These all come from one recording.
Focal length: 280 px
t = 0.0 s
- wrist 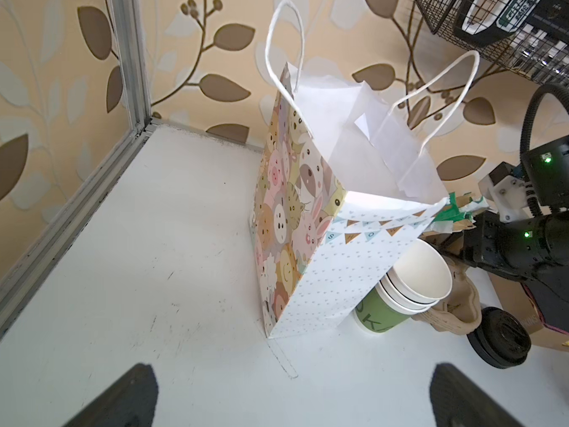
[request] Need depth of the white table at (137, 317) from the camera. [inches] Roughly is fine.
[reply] Around 15 in.
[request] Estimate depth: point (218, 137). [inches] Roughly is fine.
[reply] Around 27 in.
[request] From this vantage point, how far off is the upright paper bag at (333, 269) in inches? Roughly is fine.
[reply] Around 12 in.
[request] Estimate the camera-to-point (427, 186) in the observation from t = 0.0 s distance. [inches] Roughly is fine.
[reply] Around 11 in.
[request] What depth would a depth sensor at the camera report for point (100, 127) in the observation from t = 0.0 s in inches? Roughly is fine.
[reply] Around 22 in.
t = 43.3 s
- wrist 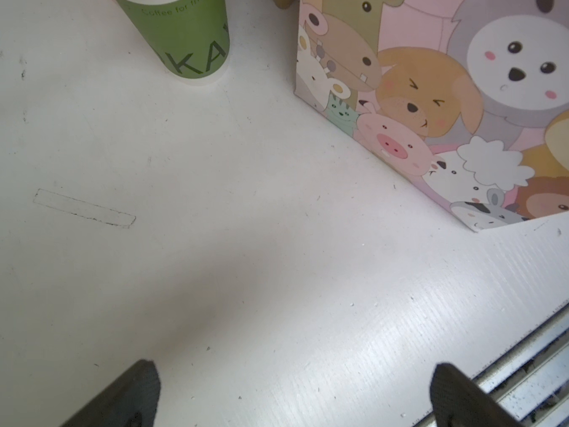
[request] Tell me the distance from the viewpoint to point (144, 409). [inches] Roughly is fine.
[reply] Around 3 in.
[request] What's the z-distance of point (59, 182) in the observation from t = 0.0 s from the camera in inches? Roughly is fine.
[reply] Around 19 in.
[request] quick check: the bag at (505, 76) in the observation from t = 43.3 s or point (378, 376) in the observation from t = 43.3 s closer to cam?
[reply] The bag at (505, 76) in the observation from t = 43.3 s.
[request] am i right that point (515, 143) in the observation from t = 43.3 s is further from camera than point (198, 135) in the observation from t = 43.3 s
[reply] No.
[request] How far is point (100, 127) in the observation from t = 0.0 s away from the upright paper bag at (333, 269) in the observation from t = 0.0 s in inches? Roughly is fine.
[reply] Around 21 in.
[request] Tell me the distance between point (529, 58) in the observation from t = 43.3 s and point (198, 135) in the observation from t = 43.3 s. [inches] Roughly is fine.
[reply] Around 9 in.
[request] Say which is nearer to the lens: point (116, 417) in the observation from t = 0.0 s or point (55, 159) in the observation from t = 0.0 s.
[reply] Point (116, 417) in the observation from t = 0.0 s.
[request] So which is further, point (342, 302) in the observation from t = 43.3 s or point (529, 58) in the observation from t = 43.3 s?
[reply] Point (342, 302) in the observation from t = 43.3 s.
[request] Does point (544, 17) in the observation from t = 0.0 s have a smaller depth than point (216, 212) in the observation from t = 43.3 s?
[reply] No.
